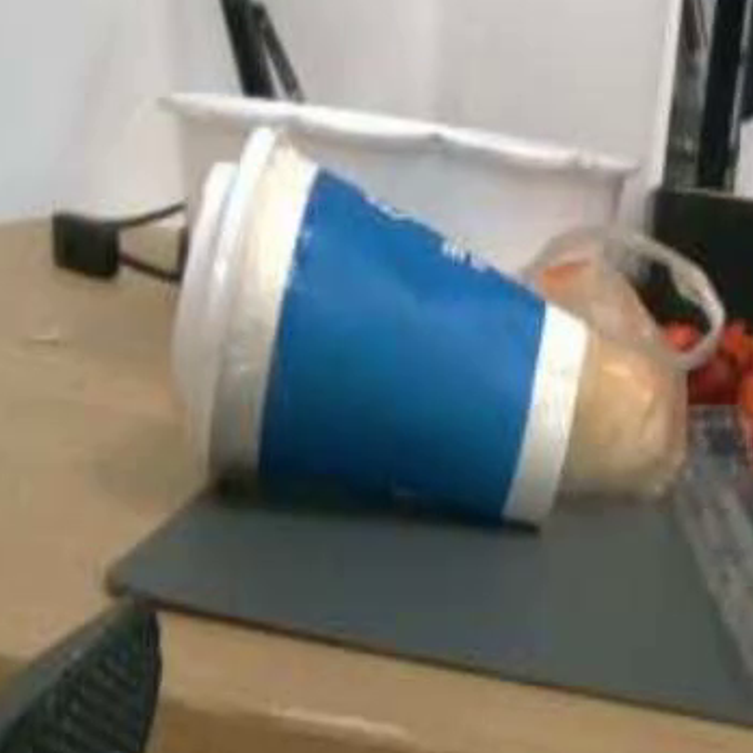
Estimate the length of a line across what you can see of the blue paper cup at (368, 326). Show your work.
Actual size ≈ 12.3 cm
Edges: (182, 293), (580, 365)
Apparent size = √((580 - 182)² + (365 - 293)²) = 404 px
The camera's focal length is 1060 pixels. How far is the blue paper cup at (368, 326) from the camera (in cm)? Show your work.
Distance = focal length · actual size / apparent size = 1060 · 12.3 / 404 = 32.3 cm
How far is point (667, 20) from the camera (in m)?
0.758
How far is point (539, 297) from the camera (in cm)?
34.3
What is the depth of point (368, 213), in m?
0.328
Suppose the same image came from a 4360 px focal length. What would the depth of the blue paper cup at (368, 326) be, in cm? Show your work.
Distance = focal length · actual size / apparent size = 4360 · 12.3 / 404 = 132.7 cm
